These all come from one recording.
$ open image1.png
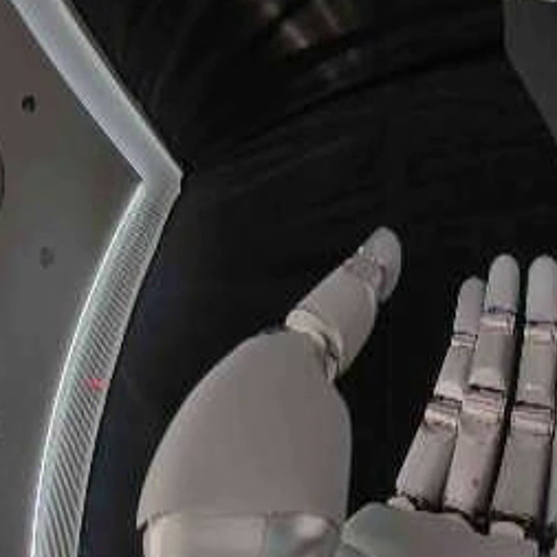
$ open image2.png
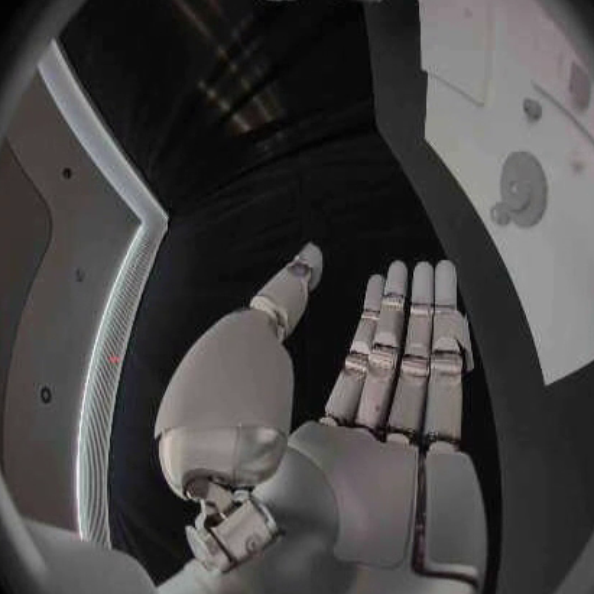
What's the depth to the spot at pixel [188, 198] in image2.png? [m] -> Roughly 1.71 meters
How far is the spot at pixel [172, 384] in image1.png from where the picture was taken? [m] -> Roughly 1.22 meters
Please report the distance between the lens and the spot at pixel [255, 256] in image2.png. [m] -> Roughly 1.07 meters
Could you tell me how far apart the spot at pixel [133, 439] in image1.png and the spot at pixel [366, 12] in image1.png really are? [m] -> Roughly 1.87 meters
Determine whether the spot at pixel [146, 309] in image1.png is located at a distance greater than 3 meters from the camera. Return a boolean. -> False
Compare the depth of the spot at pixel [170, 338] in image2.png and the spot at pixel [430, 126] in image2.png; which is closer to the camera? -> The spot at pixel [430, 126] in image2.png
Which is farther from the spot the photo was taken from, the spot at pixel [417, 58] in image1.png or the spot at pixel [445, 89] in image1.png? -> The spot at pixel [417, 58] in image1.png
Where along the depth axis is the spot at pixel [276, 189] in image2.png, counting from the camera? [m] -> Roughly 1.28 meters
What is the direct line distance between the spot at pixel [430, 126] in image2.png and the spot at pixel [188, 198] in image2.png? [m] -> Roughly 2.01 meters
